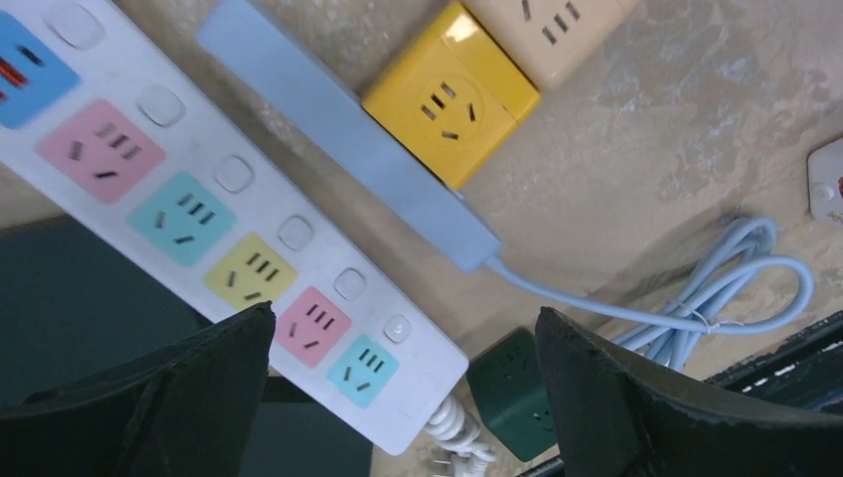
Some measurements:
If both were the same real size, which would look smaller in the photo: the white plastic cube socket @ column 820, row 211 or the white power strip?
the white plastic cube socket
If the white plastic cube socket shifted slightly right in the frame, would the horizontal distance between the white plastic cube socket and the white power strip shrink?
no
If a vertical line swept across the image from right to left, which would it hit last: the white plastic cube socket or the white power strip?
the white power strip
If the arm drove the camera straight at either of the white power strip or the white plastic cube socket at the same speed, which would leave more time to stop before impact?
the white plastic cube socket
